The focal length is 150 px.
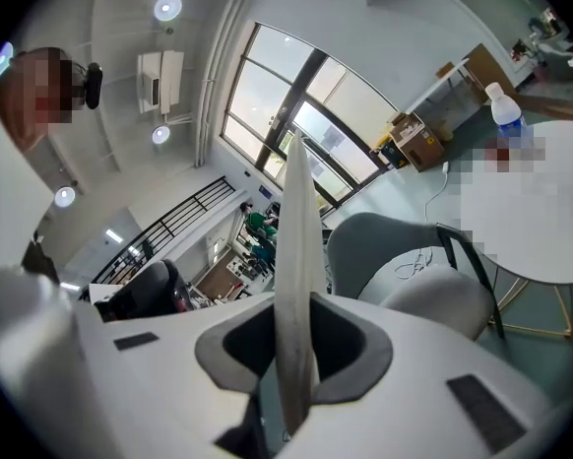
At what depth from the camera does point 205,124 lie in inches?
136.26

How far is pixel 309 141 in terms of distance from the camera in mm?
2962

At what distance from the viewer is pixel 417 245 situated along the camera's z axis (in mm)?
424

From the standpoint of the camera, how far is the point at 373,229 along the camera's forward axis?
0.53 m

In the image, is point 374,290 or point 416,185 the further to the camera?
point 416,185

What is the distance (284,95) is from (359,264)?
3.68 meters

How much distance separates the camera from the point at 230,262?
7.72 m

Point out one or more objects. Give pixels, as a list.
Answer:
- seat [437, 299]

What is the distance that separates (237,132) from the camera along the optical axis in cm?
381.9

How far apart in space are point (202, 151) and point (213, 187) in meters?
1.29

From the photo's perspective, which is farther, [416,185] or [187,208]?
[187,208]

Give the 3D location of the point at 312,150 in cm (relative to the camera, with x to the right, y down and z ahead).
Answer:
(57.9, -179.2, 305.9)

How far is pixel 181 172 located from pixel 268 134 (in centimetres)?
333.2

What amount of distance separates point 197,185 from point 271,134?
2.96 metres

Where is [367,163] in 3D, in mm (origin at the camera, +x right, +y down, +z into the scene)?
(1689, -1359, 2676)

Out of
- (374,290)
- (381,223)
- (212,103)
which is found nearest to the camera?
(381,223)

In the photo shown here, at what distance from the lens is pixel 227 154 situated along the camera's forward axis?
407.7 centimetres

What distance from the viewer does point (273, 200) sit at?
4.34m
